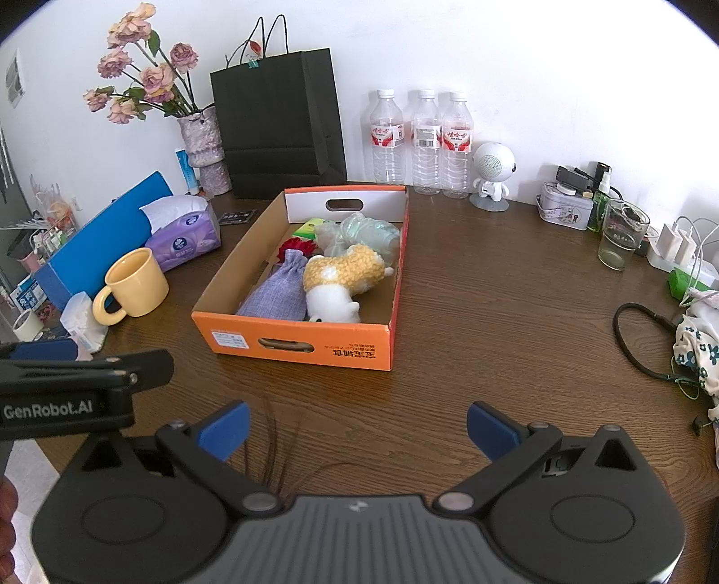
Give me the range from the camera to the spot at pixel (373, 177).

71.4 cm

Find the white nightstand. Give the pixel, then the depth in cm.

No white nightstand visible

